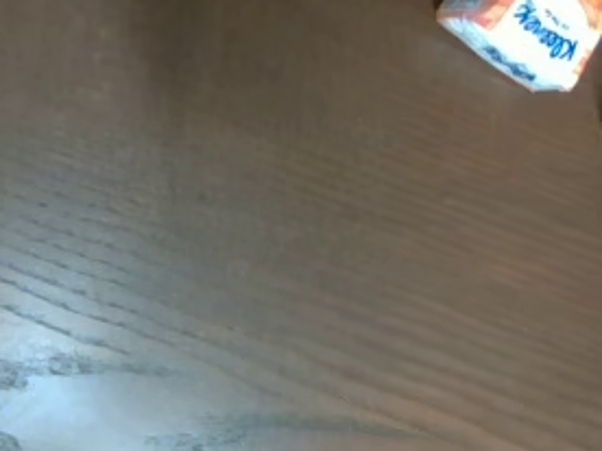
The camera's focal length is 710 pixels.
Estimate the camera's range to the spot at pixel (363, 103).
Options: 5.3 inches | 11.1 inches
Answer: 11.1 inches
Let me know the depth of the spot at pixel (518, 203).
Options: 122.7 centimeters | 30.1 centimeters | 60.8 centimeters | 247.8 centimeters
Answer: 30.1 centimeters
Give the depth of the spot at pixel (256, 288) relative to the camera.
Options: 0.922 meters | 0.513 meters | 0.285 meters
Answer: 0.285 meters
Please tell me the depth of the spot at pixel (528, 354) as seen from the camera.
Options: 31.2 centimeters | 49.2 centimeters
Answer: 31.2 centimeters
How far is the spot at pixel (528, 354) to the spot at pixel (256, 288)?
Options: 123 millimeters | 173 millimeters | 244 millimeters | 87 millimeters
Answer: 123 millimeters
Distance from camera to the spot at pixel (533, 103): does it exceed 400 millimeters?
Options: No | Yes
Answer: No
